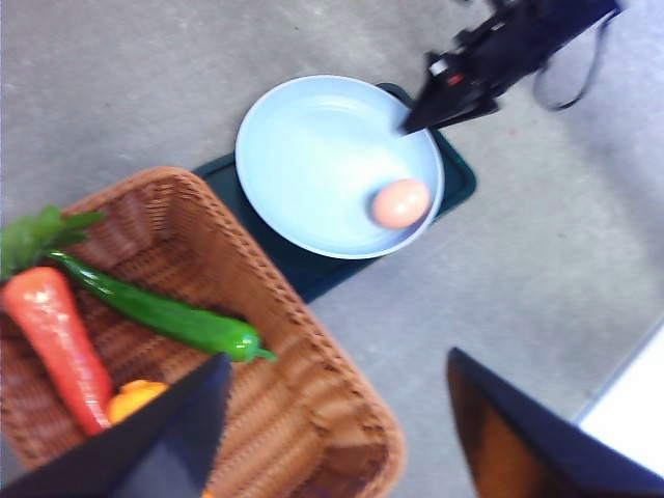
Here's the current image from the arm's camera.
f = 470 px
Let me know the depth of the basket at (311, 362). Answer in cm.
35.5 centimeters
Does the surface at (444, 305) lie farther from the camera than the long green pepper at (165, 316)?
yes
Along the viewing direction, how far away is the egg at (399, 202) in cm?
44.5 centimeters
